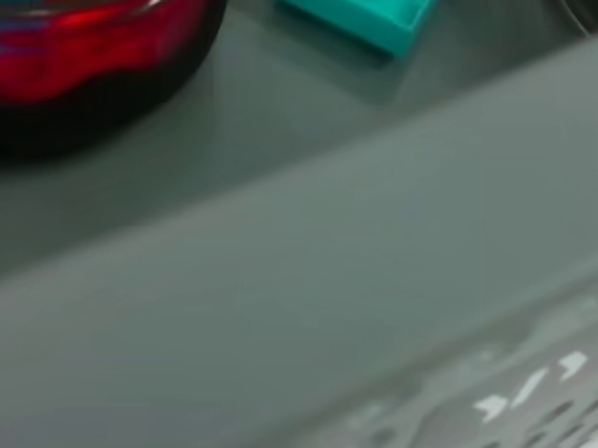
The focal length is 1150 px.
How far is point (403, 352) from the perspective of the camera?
0.150ft

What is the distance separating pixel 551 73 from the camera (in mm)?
53

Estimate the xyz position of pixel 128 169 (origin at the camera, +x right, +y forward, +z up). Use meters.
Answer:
(-0.033, 0.225, 0.010)

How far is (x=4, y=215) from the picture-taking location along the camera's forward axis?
0.22 metres

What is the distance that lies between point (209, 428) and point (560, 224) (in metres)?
0.02

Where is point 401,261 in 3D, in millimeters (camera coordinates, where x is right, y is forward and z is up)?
(4, 48, -2)

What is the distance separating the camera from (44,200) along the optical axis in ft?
0.72

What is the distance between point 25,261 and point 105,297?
0.570 ft

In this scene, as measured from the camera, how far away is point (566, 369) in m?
0.11

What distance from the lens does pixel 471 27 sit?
0.824 ft

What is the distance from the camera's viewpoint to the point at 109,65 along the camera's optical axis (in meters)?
0.20

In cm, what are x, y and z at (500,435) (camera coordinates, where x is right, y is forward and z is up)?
(2.1, 12.1, -2.2)

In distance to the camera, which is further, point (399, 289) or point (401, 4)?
point (401, 4)

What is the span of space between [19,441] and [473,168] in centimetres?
2.2

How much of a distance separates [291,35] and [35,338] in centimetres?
20.6

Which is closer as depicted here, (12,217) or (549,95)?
(549,95)

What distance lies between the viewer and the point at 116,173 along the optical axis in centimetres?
22.4

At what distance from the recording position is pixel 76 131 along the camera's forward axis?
209 millimetres
